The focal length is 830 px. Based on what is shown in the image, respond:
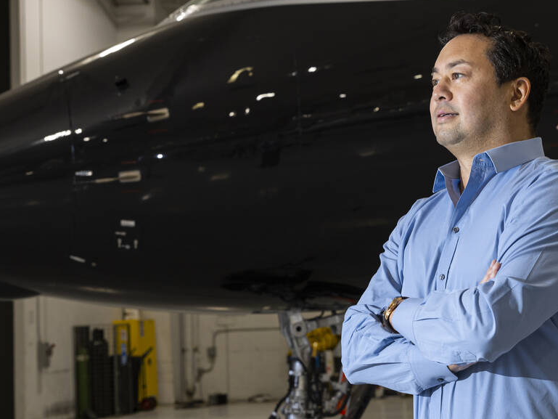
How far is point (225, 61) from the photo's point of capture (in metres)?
3.79

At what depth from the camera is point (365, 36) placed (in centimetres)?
376

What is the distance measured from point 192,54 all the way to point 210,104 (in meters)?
0.33

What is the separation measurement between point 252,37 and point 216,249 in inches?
40.0

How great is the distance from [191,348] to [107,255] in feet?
46.0

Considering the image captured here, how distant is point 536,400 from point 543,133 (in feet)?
7.09

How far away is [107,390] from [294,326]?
10.8 meters

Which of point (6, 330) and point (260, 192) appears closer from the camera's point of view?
point (260, 192)

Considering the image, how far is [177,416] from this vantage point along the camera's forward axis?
14.1 m

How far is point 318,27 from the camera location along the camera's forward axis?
385 centimetres

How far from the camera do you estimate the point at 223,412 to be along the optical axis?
14.7 metres

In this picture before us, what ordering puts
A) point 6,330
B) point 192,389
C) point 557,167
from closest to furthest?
point 557,167 < point 6,330 < point 192,389

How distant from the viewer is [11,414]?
574 inches

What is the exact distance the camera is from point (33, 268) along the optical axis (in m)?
3.63

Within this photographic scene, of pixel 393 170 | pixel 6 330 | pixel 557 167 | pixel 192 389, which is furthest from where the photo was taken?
pixel 192 389

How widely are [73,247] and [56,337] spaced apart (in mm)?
10515

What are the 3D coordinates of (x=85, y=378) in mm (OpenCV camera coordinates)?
(-3328, 2918, 14145)

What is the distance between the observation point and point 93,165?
140 inches

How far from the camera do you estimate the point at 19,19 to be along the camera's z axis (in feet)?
42.2

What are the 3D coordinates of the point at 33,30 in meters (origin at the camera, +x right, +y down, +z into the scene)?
(-3.95, -2.89, 13.18)

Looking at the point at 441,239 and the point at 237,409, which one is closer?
the point at 441,239

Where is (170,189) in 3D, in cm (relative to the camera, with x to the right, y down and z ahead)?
(-47, -9, 358)

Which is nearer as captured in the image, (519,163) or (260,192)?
(519,163)
